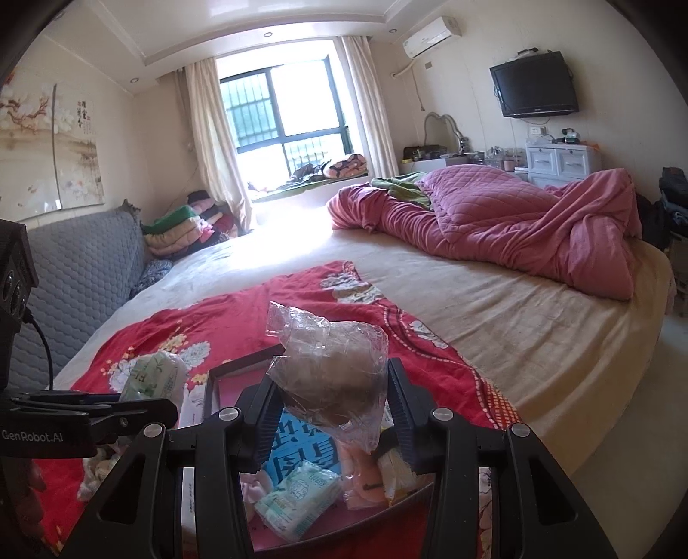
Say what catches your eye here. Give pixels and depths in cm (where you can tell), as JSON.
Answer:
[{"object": "crinkled clear bag", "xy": [331, 361]}, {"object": "small tissue packet", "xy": [297, 499], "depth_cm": 17.5}]

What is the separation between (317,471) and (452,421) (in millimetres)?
189

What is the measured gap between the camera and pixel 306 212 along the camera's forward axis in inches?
116.16

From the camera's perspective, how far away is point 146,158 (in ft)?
7.035

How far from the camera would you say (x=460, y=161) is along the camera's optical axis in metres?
2.260

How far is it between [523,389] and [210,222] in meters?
2.485

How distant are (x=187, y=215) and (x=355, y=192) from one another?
4.568 feet

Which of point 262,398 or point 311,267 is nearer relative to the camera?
point 262,398

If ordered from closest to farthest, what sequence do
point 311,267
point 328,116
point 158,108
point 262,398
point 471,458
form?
point 471,458 < point 262,398 < point 311,267 < point 158,108 < point 328,116

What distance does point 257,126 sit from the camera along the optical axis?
303.8cm

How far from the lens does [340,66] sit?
2320mm

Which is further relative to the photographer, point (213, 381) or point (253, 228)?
point (253, 228)

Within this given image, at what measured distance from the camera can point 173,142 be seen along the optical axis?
86.88 inches

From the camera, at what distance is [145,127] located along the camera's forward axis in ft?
6.561

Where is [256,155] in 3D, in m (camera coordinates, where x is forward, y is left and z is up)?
(3.177, 1.136, 1.923)

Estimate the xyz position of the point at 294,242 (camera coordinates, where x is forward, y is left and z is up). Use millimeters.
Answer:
(1208, 205, 243)

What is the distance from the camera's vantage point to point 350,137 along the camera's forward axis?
342.2 cm

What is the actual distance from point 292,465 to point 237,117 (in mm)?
3986
